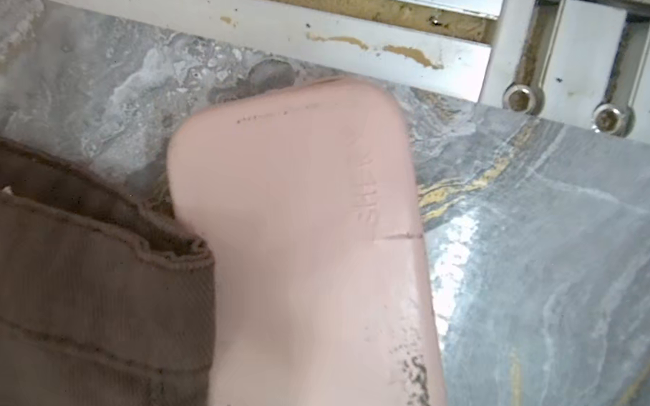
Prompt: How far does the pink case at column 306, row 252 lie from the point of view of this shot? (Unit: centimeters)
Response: 13.5 centimeters

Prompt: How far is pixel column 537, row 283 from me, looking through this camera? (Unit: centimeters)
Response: 17.6 centimeters

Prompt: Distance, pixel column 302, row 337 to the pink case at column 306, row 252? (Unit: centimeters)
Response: 2.2 centimeters

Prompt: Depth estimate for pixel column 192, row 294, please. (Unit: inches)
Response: 4.8 inches

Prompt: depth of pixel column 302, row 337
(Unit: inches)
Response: 5.4 inches

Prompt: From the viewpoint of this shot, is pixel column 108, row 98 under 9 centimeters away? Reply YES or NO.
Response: NO

